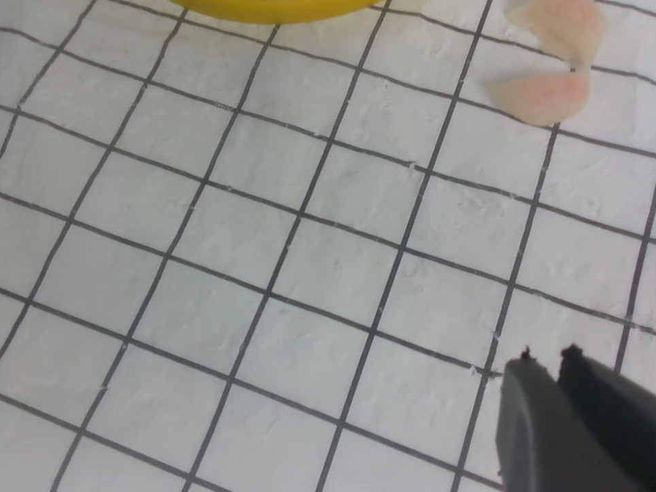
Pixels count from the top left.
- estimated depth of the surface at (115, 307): 272 mm
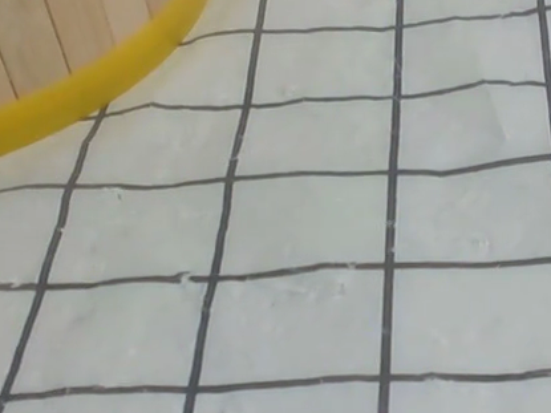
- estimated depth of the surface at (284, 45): 416 mm
